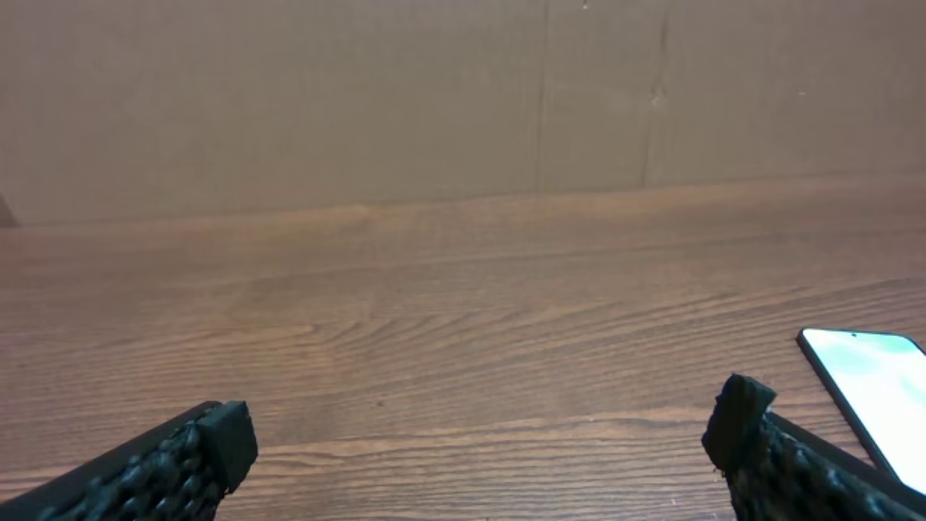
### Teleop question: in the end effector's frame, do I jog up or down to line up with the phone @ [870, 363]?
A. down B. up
A

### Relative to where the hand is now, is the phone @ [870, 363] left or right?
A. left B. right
B

